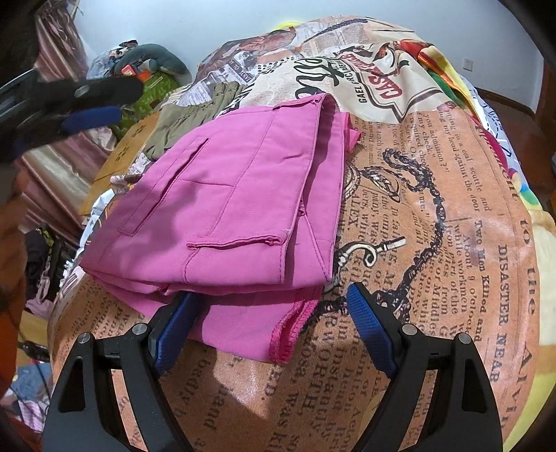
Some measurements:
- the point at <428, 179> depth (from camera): 7.0 inches
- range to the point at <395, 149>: 8.6 inches
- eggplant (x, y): not in the image
